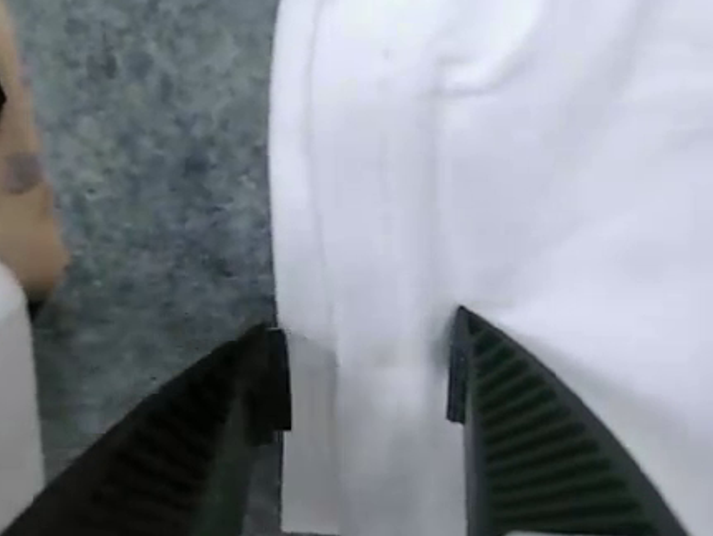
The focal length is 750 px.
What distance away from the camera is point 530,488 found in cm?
9.1

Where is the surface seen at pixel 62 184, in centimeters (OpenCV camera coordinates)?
(-4.8, -1.3, 12.0)

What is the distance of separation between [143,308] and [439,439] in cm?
5.4

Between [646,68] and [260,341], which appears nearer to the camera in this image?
[646,68]

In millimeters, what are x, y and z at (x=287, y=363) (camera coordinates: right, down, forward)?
(-11, 15, 123)

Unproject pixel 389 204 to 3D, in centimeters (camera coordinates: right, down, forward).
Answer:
(0.5, -0.9, 10.9)

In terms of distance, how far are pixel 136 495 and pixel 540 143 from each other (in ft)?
0.23

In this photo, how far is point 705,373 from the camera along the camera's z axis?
4.52 inches

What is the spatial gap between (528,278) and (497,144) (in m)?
0.02

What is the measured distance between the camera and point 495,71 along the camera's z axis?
9.9cm

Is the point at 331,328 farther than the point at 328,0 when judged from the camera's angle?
Yes

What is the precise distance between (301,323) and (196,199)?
2.6cm

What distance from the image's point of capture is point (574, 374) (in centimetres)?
11.9

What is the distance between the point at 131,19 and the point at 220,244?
0.04 metres

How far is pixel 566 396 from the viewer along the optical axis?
10.4 centimetres

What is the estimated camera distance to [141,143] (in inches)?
4.49

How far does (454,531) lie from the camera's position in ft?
0.43

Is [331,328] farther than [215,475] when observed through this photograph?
Yes

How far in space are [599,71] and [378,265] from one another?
0.04m

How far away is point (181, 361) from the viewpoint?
5.18 inches

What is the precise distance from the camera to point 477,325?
0.380ft
